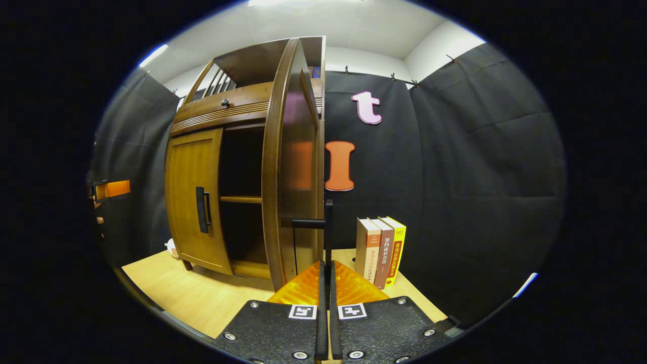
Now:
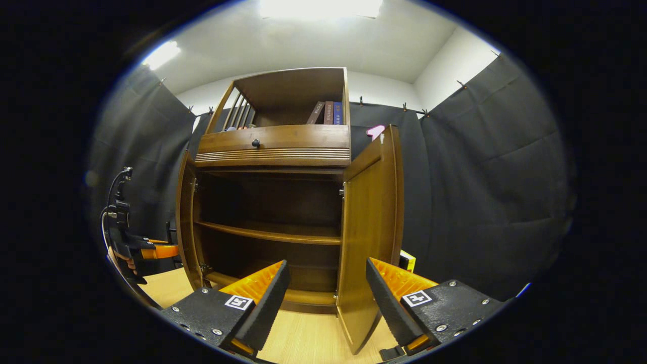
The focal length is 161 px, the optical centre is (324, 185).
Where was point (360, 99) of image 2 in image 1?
[345, 68]
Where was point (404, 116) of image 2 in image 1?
[392, 85]
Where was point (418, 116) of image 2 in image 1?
[408, 86]
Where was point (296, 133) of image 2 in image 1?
[267, 89]
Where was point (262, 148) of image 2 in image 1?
[231, 107]
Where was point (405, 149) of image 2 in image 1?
[392, 116]
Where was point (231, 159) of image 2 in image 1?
[202, 122]
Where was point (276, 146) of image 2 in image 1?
[245, 103]
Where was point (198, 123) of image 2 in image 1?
[182, 104]
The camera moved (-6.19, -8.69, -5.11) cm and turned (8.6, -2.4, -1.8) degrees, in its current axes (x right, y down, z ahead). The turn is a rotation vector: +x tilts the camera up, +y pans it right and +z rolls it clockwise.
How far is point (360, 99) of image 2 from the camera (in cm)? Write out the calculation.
Same point in image 1: (345, 68)
Lens distortion: too large to triangulate
Estimated depth ≈ 124.0 cm
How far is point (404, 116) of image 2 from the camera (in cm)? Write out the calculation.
Same point in image 1: (392, 85)
Lens distortion: too large to triangulate
Estimated depth ≈ 118.4 cm
